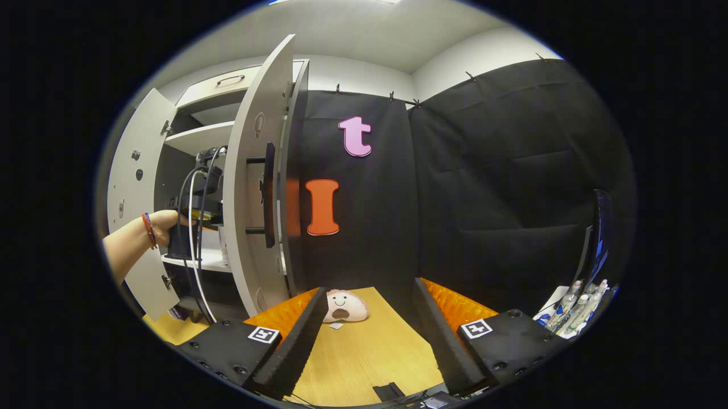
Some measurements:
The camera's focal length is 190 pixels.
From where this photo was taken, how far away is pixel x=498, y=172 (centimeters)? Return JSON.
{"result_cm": 69.5}
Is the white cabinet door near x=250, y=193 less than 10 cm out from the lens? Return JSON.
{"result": false}
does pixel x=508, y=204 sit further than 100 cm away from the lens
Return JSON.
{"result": false}
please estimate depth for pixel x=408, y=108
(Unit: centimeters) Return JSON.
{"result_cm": 117.2}
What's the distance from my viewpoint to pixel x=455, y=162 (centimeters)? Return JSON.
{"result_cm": 92.2}
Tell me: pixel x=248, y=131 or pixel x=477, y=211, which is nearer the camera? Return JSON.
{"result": "pixel x=248, y=131"}
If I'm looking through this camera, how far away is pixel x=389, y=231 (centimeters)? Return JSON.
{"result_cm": 106.0}
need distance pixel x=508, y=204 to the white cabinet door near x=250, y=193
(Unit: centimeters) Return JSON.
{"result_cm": 97.7}
